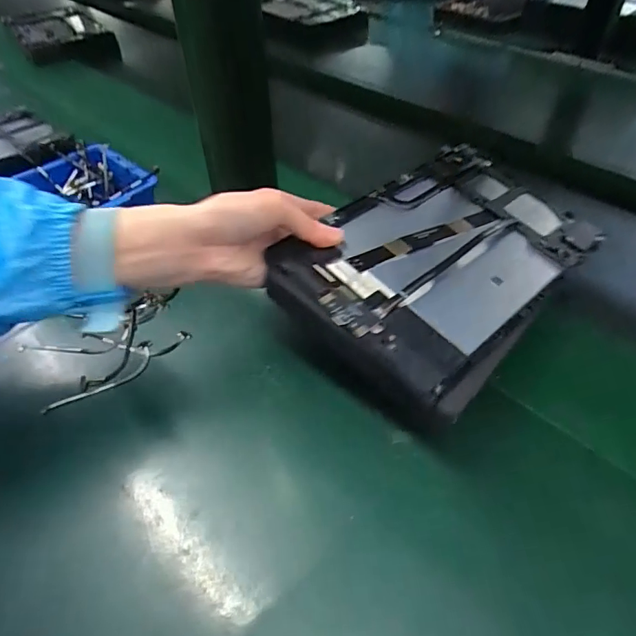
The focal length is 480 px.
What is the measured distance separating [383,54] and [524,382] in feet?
2.580

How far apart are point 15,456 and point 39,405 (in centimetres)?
3.6

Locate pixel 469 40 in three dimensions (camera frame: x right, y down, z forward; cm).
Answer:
(28.0, -51.0, 89.2)

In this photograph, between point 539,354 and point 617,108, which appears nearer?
point 539,354

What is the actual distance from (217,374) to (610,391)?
274 millimetres

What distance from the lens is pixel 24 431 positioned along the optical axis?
0.336 meters

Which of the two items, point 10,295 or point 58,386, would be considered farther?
point 58,386

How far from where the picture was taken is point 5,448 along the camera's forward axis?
32.9 cm

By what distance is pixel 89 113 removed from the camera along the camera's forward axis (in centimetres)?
89.5

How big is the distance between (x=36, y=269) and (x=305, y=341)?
0.173 metres

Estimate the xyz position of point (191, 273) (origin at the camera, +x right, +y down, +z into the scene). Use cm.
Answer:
(-8.0, -2.8, 30.8)

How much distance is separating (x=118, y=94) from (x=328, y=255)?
2.338 feet

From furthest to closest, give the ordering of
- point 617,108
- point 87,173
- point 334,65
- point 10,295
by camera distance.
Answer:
point 334,65, point 617,108, point 87,173, point 10,295

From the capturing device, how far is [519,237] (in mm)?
382

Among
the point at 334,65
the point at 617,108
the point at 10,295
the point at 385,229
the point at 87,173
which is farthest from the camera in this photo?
the point at 334,65

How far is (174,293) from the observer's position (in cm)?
41.9

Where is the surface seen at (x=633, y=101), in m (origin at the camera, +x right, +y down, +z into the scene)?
(0.495, -0.340, 0.760)

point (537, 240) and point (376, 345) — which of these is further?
point (537, 240)

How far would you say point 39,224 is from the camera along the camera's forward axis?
274 mm

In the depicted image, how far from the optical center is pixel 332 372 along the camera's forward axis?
0.342 m

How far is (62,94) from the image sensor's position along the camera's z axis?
0.903 metres

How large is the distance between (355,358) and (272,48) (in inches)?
32.31

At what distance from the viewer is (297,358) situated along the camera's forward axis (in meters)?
0.354
